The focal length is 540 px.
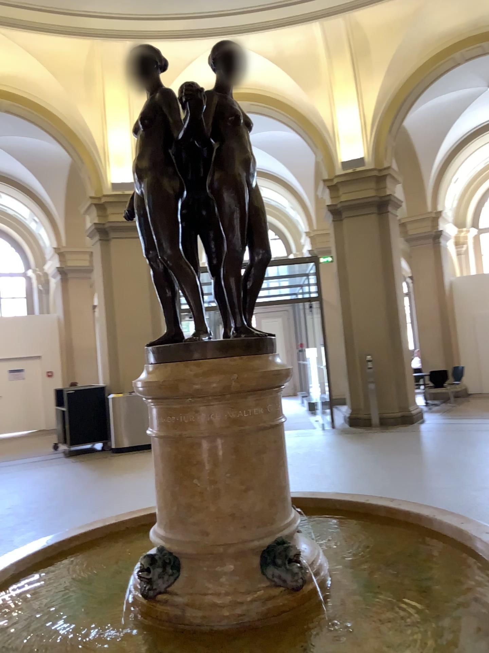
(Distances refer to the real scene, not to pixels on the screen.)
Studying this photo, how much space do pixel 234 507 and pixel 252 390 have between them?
35 cm

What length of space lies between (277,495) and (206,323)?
618mm

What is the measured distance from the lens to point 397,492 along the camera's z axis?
2.45 m

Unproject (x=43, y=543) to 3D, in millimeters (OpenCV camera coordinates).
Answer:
(-824, 889, 2207)

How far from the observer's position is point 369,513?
2.39 m

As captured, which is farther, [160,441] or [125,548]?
[125,548]

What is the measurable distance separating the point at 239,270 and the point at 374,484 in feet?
4.86

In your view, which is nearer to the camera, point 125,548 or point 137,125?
point 137,125

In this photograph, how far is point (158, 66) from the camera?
1.77 m

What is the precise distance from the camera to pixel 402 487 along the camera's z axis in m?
2.56

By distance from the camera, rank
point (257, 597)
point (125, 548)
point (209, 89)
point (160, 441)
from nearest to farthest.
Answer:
point (257, 597)
point (160, 441)
point (209, 89)
point (125, 548)

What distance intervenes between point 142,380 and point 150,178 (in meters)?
0.63

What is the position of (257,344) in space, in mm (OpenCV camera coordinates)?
(36, 61, 1677)

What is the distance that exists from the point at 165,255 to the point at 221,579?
38.3 inches

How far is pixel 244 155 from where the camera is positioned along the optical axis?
1752 mm

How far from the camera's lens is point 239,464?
5.31 ft

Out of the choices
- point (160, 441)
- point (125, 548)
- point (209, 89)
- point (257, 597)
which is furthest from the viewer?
point (125, 548)

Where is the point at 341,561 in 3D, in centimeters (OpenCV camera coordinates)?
(36, 88, 202)

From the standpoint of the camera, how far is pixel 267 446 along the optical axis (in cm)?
167

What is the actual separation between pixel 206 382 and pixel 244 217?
21.7 inches

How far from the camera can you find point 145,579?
1.60m

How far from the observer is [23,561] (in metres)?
2.10

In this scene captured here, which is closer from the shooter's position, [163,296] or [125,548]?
[163,296]
